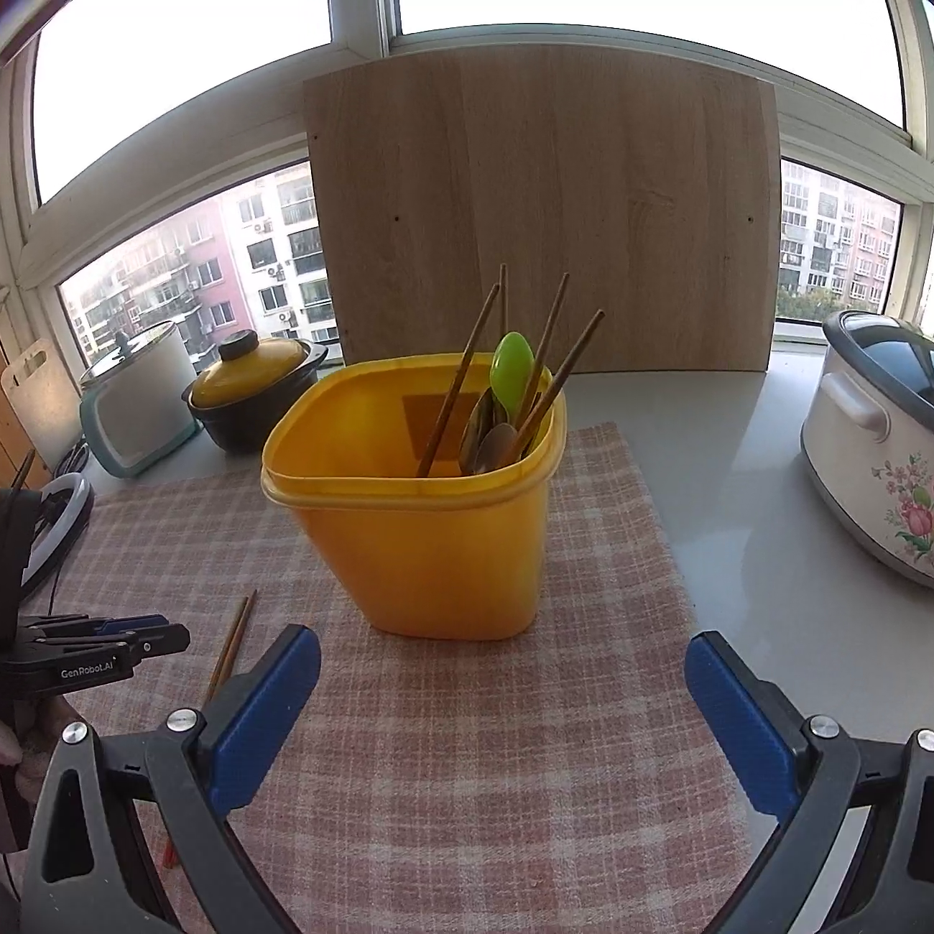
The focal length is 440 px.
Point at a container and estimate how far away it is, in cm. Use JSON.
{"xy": [423, 532], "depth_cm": 18.2}
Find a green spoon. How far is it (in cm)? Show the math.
Pixel: (510, 373)
Edge pixels: (499, 403), (522, 335)
Span in the image = √((522 - 499)² + (403 - 335)²) = 72 px
True span ≈ 3.9 cm
Distance = focal length × true span / span in the image = 440 × 3.9 / 72 = 23.8 cm
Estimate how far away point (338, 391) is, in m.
0.25
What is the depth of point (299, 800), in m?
0.19
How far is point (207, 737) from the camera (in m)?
0.06
